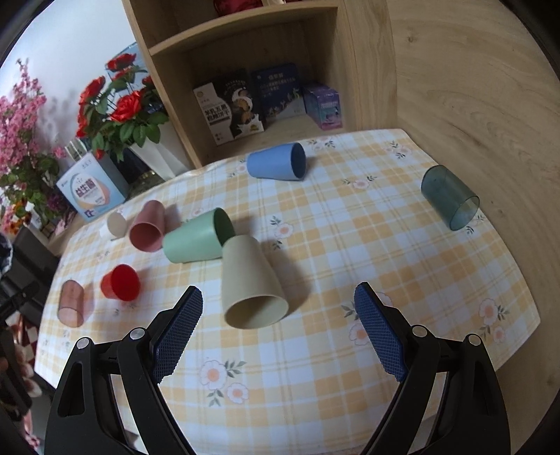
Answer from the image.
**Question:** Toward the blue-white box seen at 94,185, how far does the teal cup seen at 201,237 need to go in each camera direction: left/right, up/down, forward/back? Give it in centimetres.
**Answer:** left: 55.0 cm, up: 17.6 cm and forward: 27.3 cm

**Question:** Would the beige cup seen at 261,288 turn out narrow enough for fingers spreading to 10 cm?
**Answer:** yes

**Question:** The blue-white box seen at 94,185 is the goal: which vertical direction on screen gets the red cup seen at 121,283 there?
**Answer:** up

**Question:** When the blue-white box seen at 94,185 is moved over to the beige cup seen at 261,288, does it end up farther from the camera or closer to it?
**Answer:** closer

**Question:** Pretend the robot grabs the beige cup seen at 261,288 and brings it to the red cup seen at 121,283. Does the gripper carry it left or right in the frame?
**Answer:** left

